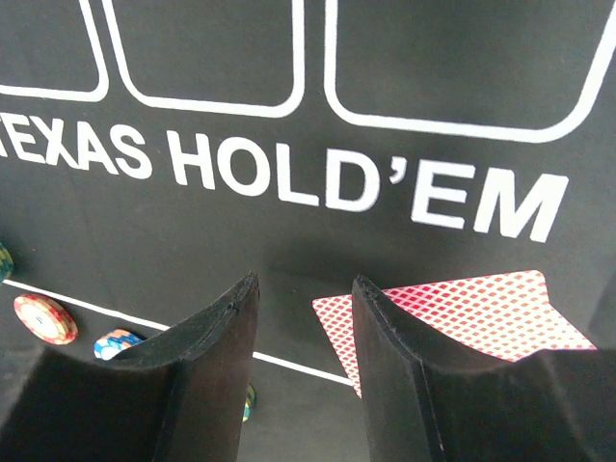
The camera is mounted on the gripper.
> Next: point (348, 227) or the mat at (144, 241), which is closer to the camera?
Point (348, 227)
> Estimate how far from the lens the card at (462, 309) is.
Approx. 0.140 metres
> How far away from the viewer does point (501, 350) sit?
Approx. 0.143 metres
> Which sits in front relative to the camera, point (342, 302) or point (102, 335)?
Point (342, 302)
> distance camera point (303, 38)
Approx. 0.112 metres
> depth from camera for point (532, 317)
Approx. 0.132 metres
